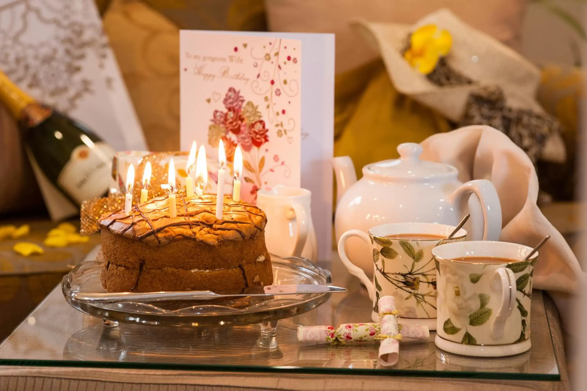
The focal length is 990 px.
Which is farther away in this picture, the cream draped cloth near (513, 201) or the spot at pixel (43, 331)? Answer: The cream draped cloth near (513, 201).
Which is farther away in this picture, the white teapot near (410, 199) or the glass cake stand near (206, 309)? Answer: The white teapot.
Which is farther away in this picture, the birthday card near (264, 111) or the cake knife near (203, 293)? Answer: The birthday card.
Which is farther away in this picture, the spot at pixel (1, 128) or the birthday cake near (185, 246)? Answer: The spot at pixel (1, 128).
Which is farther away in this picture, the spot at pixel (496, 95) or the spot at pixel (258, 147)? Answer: The spot at pixel (496, 95).
